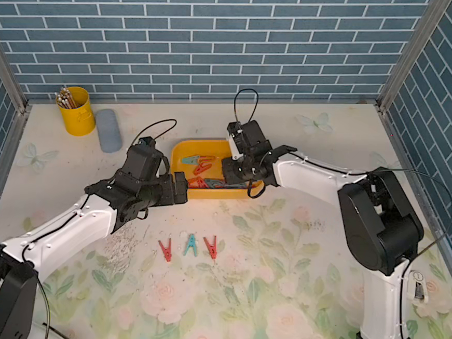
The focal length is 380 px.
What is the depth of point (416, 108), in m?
1.114
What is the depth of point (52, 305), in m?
0.837
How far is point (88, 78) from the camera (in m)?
1.198
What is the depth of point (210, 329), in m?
0.812
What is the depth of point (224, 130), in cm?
116.5
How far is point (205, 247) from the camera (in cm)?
92.5
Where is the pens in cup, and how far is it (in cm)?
(64, 98), 100.0 cm
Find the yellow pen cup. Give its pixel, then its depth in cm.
(79, 120), 107.7 cm
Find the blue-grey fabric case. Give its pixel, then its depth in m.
(109, 133), 1.120 m
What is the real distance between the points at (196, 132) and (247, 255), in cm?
40.3
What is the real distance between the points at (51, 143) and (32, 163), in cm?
7.8
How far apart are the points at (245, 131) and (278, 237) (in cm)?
31.4
